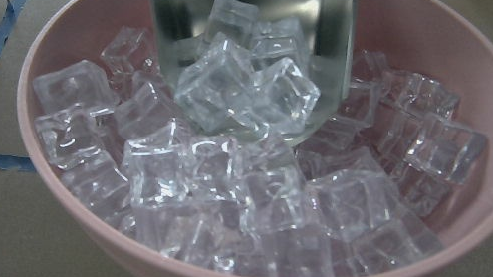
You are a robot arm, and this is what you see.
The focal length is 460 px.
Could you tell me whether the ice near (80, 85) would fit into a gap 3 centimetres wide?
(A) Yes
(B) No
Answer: A
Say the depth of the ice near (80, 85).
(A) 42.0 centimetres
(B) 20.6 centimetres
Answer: B
